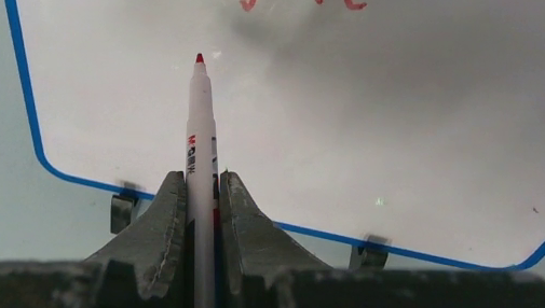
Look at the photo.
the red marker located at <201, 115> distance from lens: 14.9 cm
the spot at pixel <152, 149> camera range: 24.8 cm
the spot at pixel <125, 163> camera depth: 25.8 cm
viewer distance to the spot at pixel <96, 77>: 21.9 cm
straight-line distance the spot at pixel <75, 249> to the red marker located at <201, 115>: 19.0 cm
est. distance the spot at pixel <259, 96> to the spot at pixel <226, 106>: 1.8 cm
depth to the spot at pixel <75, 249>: 29.0 cm
